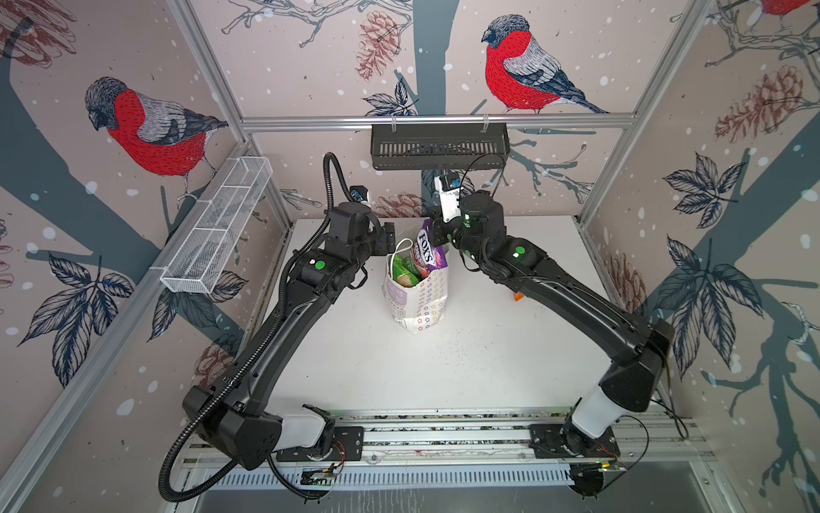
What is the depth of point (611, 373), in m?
0.481
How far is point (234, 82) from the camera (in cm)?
87.5
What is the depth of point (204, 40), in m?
0.770
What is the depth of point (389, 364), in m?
0.883
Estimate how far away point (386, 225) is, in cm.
65.9
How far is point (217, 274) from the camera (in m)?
0.694
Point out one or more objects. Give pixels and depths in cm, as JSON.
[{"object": "black hanging wire basket", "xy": [393, 149], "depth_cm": 95.0}, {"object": "aluminium base rail", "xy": [471, 438], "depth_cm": 76.1}, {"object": "horizontal aluminium frame bar", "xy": [375, 122], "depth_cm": 95.2}]
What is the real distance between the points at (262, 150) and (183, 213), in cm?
37.0
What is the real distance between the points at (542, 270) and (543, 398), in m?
0.505
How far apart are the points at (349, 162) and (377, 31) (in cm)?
40.6
